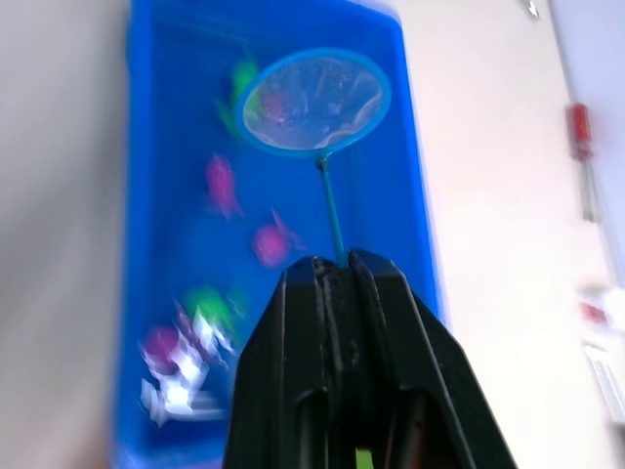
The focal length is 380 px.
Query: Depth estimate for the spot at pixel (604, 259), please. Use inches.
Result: 19 inches
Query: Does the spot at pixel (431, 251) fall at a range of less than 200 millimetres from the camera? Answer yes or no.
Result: no
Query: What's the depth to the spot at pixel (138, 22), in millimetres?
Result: 208 millimetres
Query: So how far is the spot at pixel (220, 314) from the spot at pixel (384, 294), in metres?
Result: 0.18 metres
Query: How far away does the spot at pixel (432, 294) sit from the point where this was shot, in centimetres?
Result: 23 centimetres
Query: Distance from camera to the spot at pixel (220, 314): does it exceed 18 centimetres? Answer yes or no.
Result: yes
